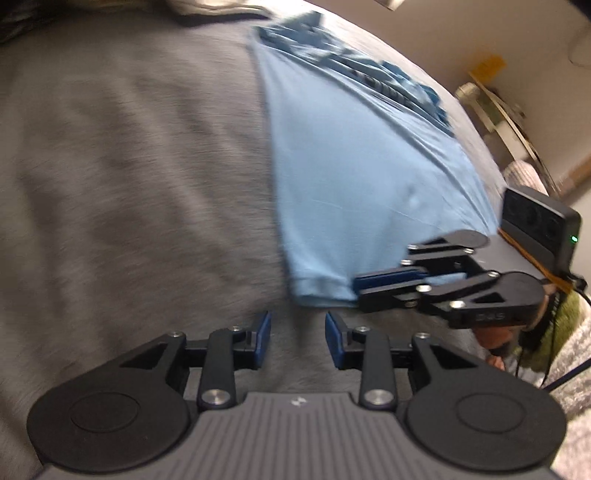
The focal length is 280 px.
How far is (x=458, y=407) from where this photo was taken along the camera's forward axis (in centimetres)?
5.1

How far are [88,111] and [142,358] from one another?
196mm

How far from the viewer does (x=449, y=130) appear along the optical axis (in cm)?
51.6

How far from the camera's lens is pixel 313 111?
26.6 centimetres

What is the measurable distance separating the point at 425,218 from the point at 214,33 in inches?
14.21

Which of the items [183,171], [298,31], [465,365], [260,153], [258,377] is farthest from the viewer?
[298,31]

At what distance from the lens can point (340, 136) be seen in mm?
271

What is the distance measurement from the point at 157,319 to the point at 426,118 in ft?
1.92

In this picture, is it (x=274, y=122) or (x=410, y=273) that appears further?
(x=274, y=122)

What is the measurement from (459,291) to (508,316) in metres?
0.03

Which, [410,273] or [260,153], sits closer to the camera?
[410,273]

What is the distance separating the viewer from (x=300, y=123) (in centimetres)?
24.7

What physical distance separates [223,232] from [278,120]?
130 mm

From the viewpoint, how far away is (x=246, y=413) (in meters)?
0.06

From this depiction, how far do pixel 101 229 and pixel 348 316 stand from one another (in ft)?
0.57

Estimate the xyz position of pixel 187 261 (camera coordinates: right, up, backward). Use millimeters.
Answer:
(-64, -4, -150)

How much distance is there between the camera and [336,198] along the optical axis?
230 millimetres

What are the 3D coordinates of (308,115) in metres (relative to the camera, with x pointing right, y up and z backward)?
(0.010, 0.142, -0.259)

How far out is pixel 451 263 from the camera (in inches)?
6.76

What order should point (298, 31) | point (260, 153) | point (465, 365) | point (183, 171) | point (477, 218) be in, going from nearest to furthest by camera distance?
point (465, 365) < point (183, 171) < point (260, 153) < point (298, 31) < point (477, 218)

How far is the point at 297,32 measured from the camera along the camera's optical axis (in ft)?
1.06

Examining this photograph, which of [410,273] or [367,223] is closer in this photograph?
[410,273]

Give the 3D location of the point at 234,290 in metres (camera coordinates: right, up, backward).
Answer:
(-0.038, -0.021, -0.159)
